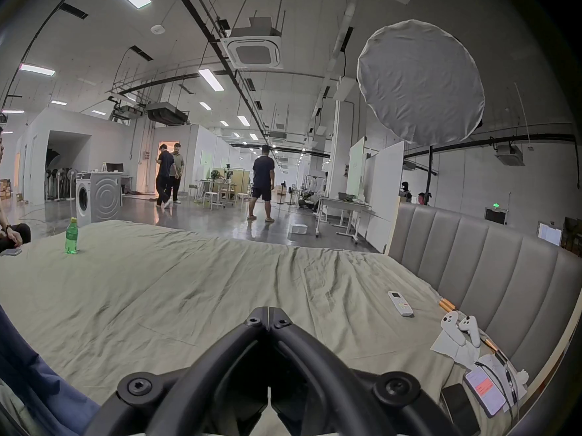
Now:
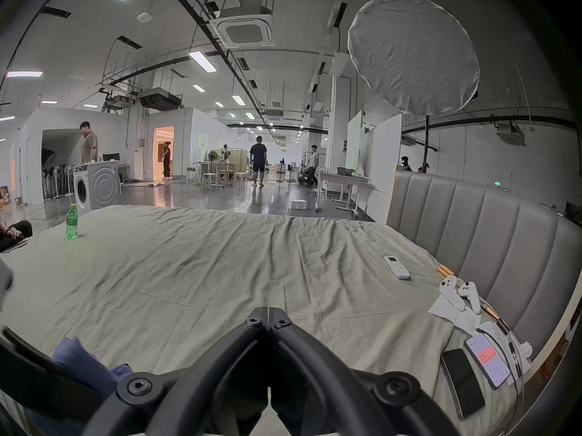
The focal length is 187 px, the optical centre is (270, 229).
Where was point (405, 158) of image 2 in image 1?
[405, 183]
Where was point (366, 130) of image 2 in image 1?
[368, 156]
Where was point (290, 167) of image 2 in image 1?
[290, 189]
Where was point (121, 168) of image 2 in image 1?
[124, 179]
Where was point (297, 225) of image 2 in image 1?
[301, 257]
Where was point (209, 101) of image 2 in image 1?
[215, 119]
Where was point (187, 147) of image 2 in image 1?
[190, 164]
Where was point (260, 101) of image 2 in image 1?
[265, 122]
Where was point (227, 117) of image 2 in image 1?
[231, 136]
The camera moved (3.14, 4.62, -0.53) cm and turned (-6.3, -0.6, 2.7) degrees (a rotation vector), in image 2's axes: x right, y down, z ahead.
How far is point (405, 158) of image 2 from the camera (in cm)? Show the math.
Match in image 1: (405, 183)
Lens distortion: too large to triangulate
Depth by eye ≈ 406.2 cm
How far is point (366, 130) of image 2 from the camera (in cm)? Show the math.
Match in image 1: (368, 156)
Lens distortion: too large to triangulate
Depth by eye ≈ 362.9 cm
